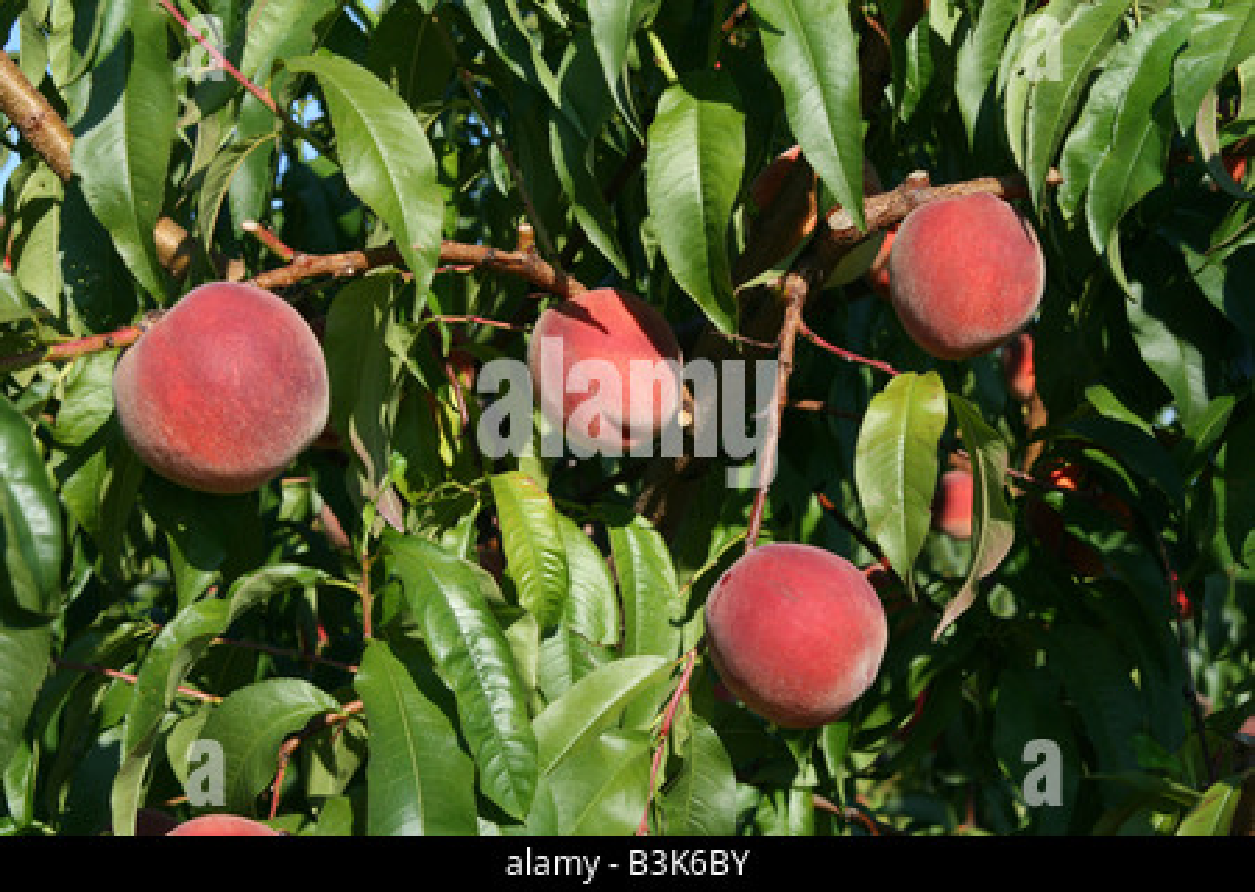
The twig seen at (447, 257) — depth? 0.801 meters
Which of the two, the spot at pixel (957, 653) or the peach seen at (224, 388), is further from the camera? The spot at pixel (957, 653)
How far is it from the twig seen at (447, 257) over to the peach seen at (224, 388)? 0.103 meters
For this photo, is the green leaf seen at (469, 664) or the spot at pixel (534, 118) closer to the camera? The green leaf seen at (469, 664)
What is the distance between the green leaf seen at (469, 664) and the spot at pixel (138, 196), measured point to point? 0.200 meters
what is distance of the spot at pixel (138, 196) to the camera 0.748 meters
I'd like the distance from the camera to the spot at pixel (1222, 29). 0.775 meters
